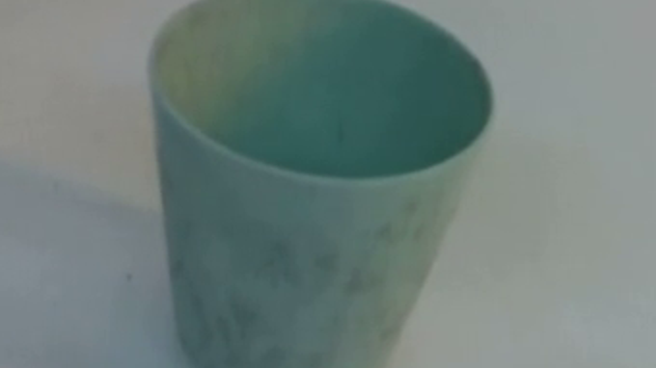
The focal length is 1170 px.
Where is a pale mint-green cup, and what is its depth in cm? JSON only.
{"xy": [325, 116], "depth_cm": 29.5}
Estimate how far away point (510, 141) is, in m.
0.39
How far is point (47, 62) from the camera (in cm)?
37.3
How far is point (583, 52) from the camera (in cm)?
44.4
